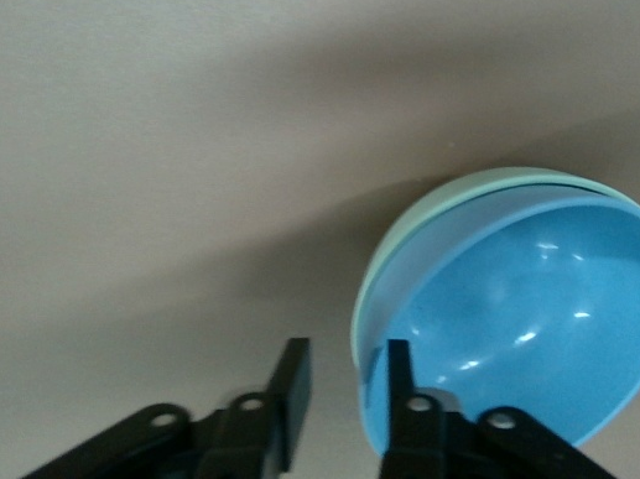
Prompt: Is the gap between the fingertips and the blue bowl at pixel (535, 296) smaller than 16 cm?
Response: yep

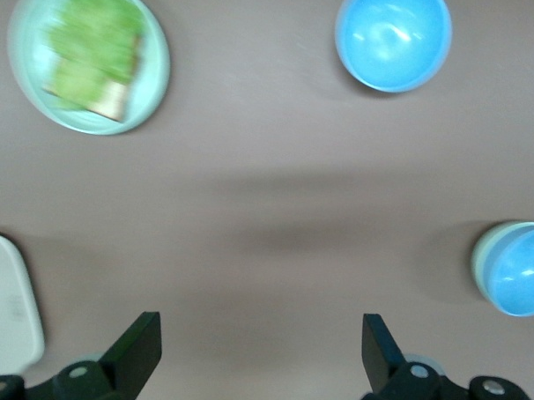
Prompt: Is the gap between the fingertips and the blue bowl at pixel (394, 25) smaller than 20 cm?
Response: nope

